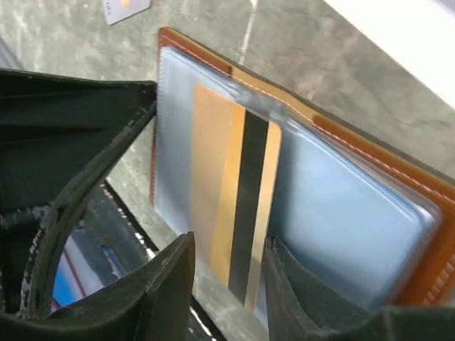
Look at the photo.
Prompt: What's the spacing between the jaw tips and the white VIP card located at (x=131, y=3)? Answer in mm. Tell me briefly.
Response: About 137mm from the white VIP card located at (x=131, y=3).

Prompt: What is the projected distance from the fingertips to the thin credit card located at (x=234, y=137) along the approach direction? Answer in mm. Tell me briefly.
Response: Around 26mm forward.

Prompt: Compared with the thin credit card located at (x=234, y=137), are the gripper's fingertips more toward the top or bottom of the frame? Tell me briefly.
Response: The gripper's fingertips are closer to the bottom edge than the thin credit card located at (x=234, y=137).

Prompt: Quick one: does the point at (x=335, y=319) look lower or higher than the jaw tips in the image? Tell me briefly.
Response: In the image, the point at (x=335, y=319) appears lower than the jaw tips.

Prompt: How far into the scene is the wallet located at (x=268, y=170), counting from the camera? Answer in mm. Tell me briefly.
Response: Somewhere near 133mm.

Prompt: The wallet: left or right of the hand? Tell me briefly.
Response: For the wallet, it's right.

